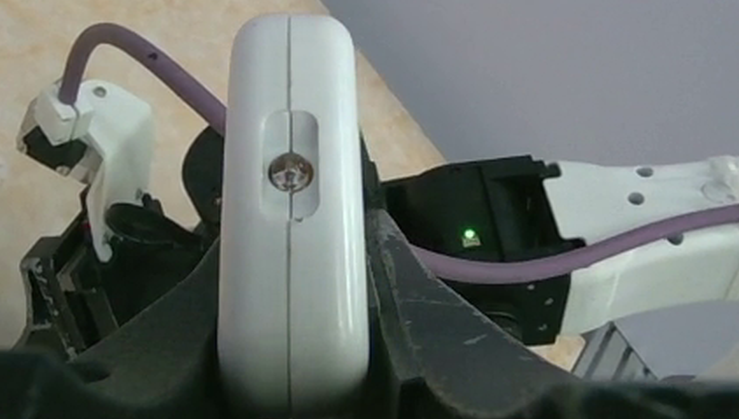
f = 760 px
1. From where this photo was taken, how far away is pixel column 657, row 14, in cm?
That's 78.3 cm.
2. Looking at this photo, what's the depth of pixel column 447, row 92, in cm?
91.9 cm from the camera.
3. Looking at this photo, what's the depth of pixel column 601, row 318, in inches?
I'd say 13.6 in.
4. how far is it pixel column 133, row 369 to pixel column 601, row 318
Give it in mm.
The distance is about 296 mm.
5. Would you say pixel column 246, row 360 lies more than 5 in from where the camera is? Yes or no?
No
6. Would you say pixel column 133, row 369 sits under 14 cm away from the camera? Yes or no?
Yes
